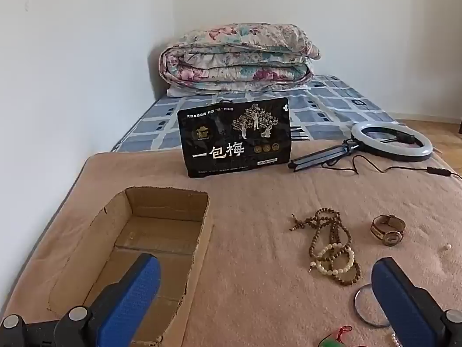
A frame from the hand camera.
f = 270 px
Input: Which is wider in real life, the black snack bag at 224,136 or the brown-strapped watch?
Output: black snack bag
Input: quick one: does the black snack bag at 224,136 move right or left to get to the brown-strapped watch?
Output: right
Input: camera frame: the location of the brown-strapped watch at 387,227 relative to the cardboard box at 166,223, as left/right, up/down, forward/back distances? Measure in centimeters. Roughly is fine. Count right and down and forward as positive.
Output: 38, 1, -1
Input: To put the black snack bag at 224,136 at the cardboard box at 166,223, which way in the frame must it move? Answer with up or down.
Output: down
